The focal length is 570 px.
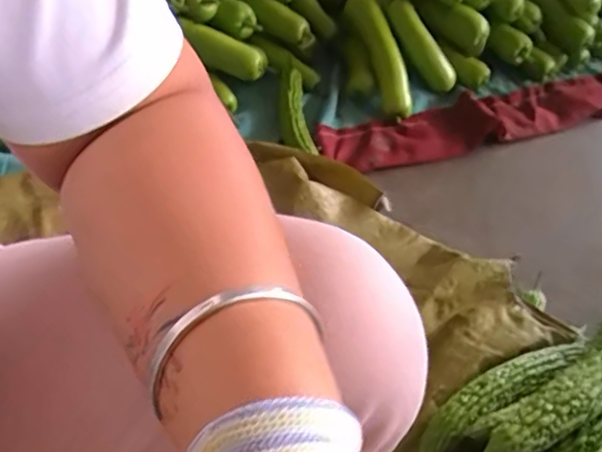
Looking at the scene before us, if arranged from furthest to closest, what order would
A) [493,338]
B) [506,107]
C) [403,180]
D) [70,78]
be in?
[506,107]
[403,180]
[493,338]
[70,78]

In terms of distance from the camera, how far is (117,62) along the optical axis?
0.763ft

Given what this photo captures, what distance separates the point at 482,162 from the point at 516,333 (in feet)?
1.373

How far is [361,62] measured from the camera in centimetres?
106.6

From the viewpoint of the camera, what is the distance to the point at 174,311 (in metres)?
0.191

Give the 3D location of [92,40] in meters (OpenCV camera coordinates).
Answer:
(-0.082, -0.073, 0.224)

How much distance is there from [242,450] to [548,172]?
966mm

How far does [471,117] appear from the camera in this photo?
3.403 feet

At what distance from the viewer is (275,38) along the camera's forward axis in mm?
1063

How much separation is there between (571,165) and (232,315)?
961 mm

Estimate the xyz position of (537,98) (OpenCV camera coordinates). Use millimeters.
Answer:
(486, -262, 1154)

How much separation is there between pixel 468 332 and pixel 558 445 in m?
0.178

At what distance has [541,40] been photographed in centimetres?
116.8

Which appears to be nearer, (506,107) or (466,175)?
(466,175)

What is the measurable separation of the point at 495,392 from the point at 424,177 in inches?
18.06

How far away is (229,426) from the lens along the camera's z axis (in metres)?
0.151

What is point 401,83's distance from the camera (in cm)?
101.9

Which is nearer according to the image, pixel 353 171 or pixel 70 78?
pixel 70 78

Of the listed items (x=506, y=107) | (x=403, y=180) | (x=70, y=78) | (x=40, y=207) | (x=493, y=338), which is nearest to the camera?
(x=70, y=78)

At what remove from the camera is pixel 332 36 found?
1.092 m

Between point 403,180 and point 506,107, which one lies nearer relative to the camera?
point 403,180

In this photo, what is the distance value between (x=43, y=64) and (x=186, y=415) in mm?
141

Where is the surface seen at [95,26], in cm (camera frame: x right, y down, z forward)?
(-8.1, -7.9, 22.5)
